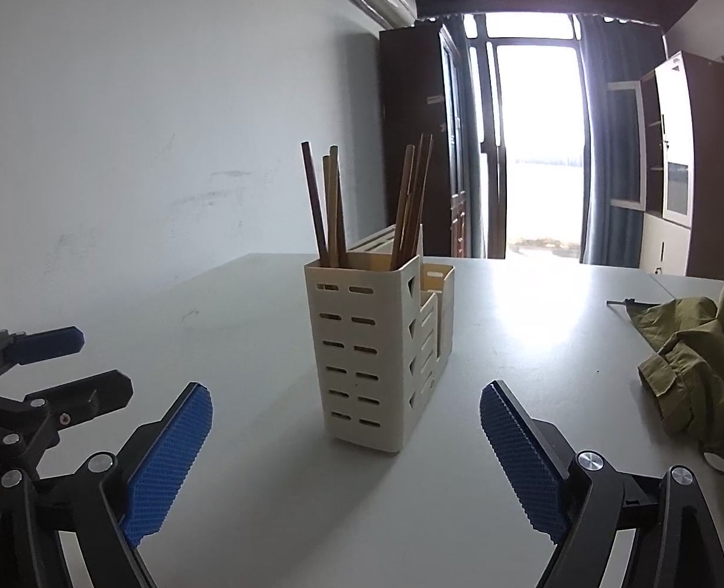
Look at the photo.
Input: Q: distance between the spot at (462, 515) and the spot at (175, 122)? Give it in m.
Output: 1.093m
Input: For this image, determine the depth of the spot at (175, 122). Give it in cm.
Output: 85.8cm
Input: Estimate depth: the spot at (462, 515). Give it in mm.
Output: 225mm
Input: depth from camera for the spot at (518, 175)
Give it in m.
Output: 2.991m
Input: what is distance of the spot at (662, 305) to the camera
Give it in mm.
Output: 443mm
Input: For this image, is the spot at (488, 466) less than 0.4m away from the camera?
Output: Yes
